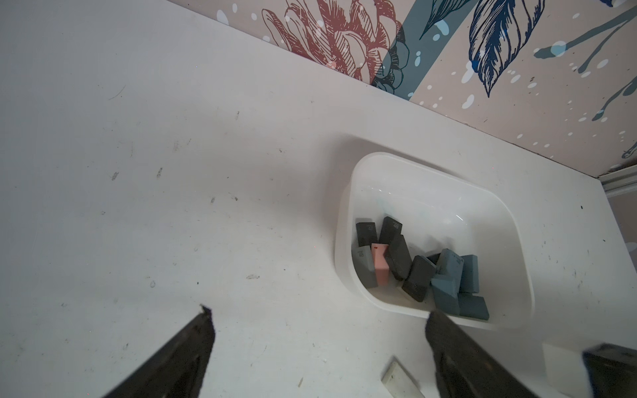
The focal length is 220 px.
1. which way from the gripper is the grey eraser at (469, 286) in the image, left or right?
Right
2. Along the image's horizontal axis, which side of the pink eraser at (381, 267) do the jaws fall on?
Left
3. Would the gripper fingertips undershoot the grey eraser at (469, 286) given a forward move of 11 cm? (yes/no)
Yes
